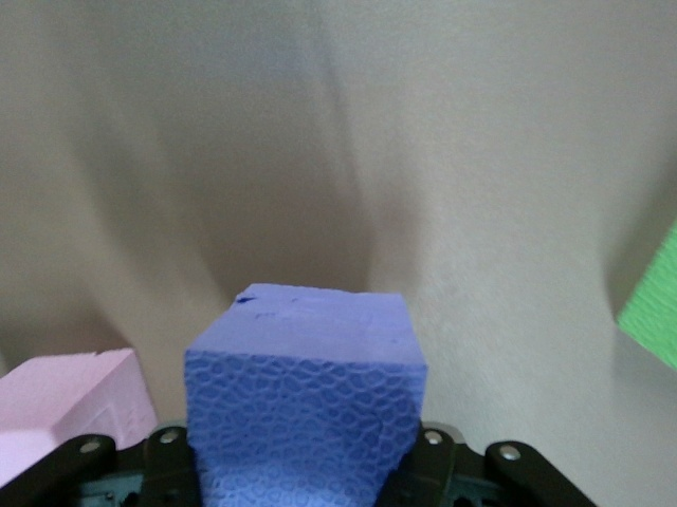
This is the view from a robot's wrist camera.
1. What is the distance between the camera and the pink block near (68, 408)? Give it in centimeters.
16.3 cm
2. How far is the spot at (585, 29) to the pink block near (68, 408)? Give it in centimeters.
25.2 cm
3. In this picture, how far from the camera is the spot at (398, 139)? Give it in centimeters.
17.1 cm
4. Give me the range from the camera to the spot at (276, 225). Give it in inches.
7.3 in
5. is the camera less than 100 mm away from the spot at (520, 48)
no
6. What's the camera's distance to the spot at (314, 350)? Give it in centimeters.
10.5 cm
